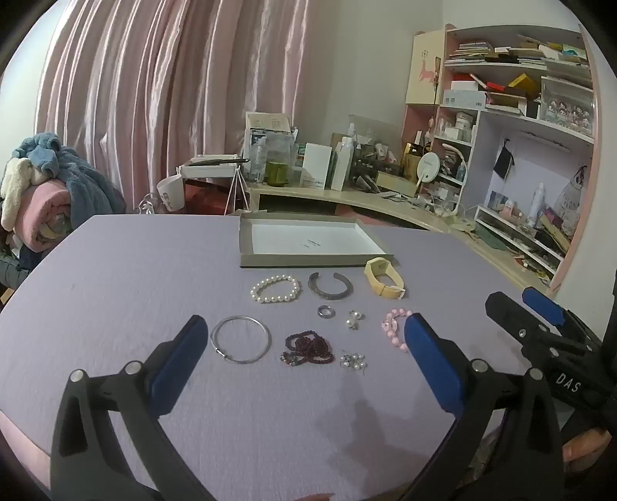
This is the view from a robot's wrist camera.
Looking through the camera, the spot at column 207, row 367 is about 21.2 centimeters away.
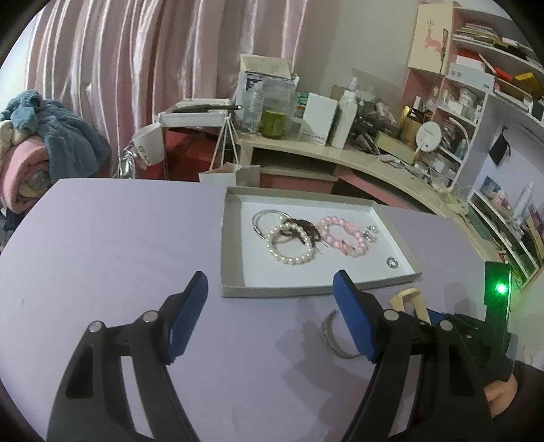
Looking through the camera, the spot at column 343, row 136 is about 73.2 centimeters away.
